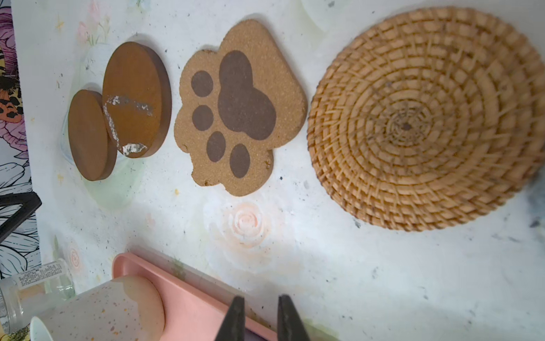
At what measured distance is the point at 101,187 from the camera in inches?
12.16

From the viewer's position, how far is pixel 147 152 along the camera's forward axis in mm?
232

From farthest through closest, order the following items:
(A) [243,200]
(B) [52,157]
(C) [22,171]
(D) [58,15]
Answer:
(C) [22,171] > (B) [52,157] > (D) [58,15] > (A) [243,200]

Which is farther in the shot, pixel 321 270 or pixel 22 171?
pixel 22 171

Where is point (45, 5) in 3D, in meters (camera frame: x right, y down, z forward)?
(-0.335, -0.229, 0.332)

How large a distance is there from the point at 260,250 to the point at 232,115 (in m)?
0.103

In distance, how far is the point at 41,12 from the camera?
1.124ft

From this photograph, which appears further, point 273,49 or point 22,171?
point 22,171

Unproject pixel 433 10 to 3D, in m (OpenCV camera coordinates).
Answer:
(0.078, -0.073, 0.119)

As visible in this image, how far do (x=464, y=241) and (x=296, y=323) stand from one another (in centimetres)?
10.4

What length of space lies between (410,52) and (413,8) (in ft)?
0.072

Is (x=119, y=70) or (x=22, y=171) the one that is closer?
(x=119, y=70)

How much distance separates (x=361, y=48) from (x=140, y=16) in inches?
8.70

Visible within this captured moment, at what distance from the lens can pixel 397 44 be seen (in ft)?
0.418

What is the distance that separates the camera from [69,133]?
0.314m

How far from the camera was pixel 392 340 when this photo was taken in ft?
0.480

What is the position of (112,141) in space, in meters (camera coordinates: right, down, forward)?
(-0.194, -0.032, 0.271)

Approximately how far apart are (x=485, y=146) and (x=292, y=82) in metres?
0.105

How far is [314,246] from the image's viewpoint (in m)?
0.165

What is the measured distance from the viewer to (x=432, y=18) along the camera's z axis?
0.120 metres

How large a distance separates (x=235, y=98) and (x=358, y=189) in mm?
107

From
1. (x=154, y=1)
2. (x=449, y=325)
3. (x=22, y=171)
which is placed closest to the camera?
(x=449, y=325)

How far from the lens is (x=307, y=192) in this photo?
0.539 ft
